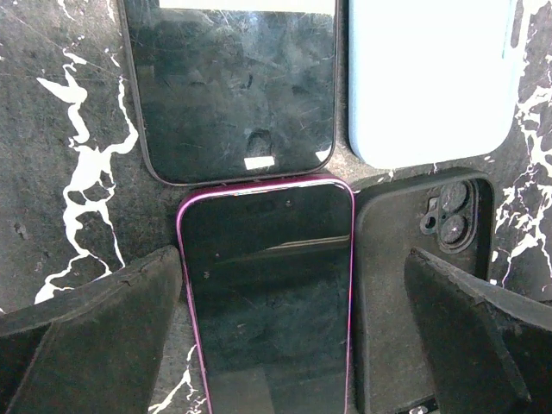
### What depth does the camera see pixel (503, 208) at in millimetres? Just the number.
191

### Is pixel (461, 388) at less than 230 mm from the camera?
Yes

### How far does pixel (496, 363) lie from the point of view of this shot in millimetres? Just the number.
78

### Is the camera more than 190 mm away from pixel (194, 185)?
No

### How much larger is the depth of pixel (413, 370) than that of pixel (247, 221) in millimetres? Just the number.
70

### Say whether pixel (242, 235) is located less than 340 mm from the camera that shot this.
Yes

